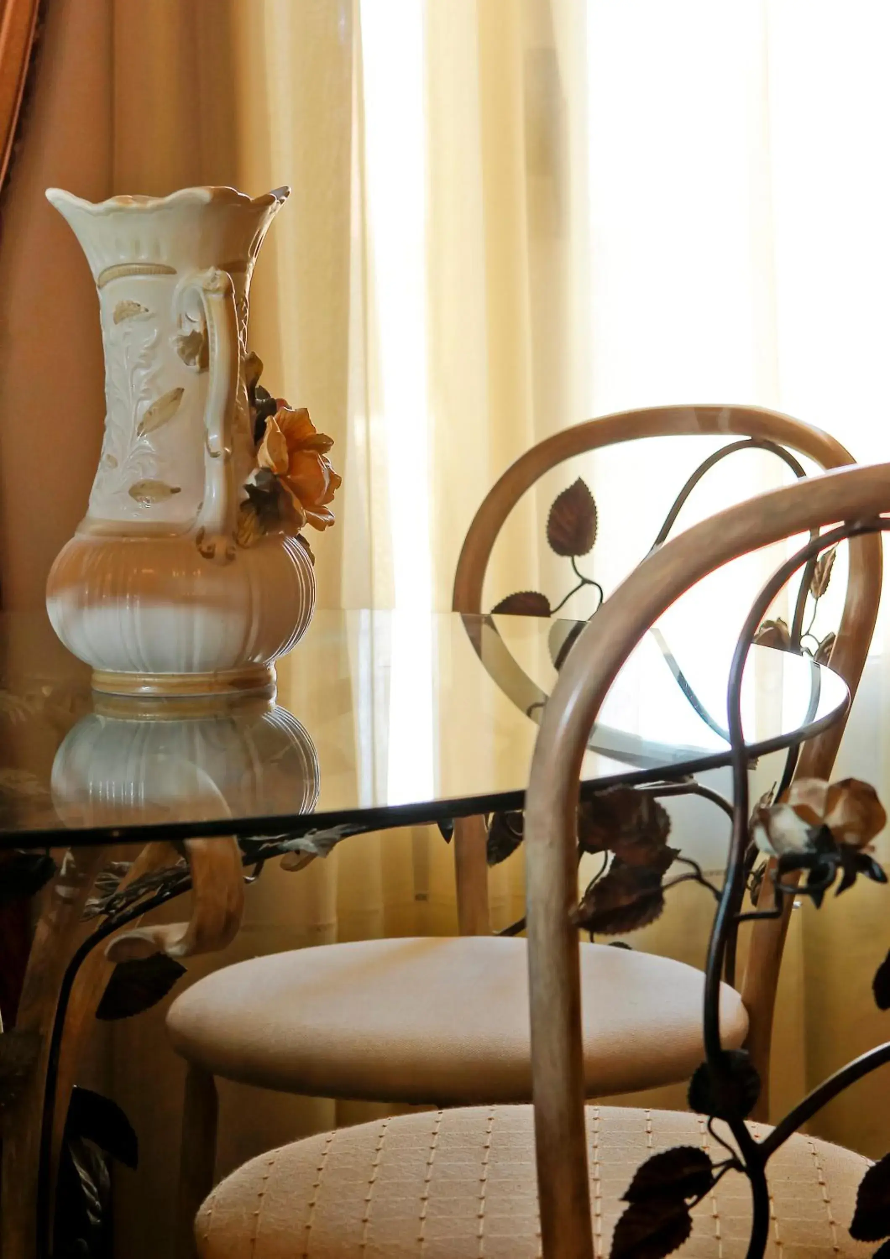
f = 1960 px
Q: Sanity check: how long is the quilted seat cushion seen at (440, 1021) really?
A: 0.41 m.
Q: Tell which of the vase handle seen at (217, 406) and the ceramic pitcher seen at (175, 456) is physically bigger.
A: The ceramic pitcher, by longest dimension.
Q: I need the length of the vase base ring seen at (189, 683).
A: It measures roughly 0.12 m.
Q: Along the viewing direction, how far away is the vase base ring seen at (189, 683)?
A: About 1.25 m from the camera.
